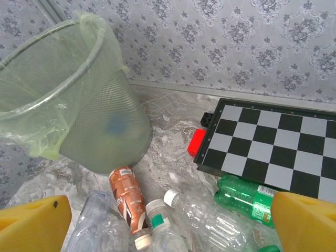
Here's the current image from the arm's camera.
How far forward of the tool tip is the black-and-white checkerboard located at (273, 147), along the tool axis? 268 mm
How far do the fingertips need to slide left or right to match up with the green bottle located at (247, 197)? 131 mm right
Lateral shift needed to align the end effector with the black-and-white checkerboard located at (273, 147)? 201 mm right
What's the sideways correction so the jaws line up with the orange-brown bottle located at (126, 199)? 85 mm left
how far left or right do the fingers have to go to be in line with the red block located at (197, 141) 66 mm right
